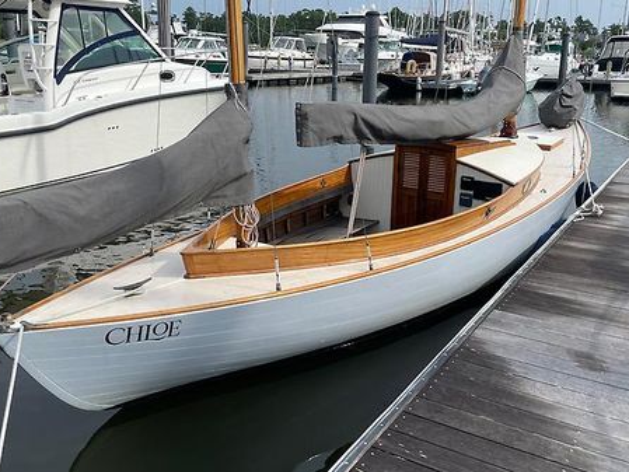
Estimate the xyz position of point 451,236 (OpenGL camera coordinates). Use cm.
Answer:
(147, 0, -688)

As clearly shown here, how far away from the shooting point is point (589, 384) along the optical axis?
14.8 feet

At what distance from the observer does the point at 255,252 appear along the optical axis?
5.78 m

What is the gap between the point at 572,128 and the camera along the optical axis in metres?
13.2

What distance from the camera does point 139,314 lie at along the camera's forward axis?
4.93 meters

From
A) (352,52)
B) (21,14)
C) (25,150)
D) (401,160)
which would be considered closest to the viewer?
(401,160)

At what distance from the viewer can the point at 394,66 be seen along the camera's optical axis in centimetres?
3910

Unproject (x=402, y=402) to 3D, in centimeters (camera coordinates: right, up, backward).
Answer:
(60, -113, -436)

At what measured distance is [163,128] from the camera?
475 inches

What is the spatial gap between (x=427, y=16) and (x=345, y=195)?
5020cm

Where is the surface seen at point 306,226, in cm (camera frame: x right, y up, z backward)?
(-10, 12, -804)

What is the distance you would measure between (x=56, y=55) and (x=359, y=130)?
279 inches

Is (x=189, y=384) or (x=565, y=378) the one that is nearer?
(x=565, y=378)

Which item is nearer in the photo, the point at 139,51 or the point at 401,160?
the point at 401,160

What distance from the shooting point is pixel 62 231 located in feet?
12.6

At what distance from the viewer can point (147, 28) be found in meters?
27.0

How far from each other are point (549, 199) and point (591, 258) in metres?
1.62

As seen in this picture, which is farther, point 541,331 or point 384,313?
point 384,313

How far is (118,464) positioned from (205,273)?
67.0 inches

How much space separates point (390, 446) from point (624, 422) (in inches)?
59.9

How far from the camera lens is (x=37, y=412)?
5.81 metres

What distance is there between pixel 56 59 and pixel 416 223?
6852mm

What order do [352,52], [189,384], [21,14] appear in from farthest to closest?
[352,52]
[21,14]
[189,384]
